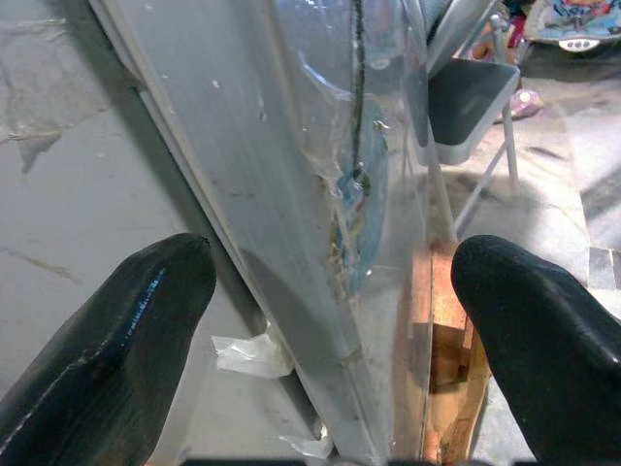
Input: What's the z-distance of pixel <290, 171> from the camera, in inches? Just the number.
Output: 4.0
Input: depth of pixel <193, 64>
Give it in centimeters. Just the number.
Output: 8.6
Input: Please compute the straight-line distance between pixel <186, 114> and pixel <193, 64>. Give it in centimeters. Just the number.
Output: 1.1
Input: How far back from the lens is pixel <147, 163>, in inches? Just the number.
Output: 4.1
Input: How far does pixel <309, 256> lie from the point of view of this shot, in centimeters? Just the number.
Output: 11.8
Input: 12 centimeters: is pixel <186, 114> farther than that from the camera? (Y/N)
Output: N
